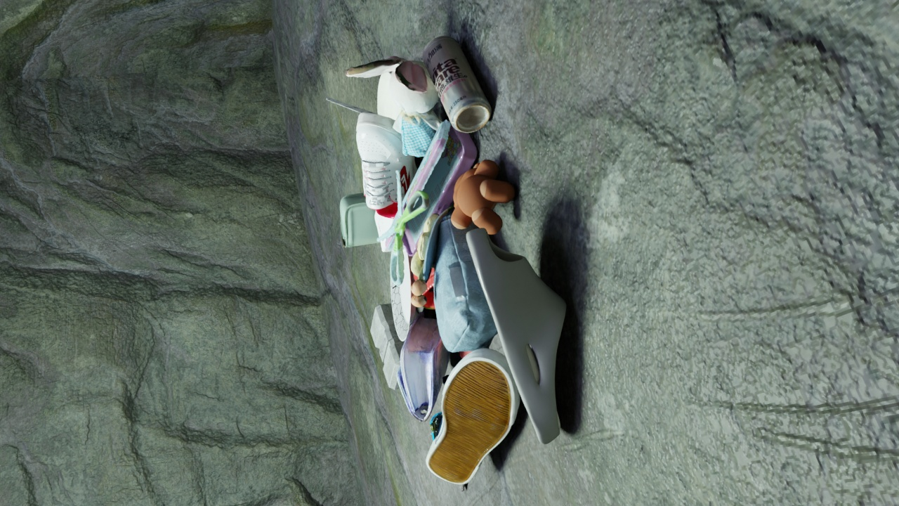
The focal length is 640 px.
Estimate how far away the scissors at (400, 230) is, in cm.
90.8
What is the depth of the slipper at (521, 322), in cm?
71.3
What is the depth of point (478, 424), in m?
0.879
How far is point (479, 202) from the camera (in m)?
0.790
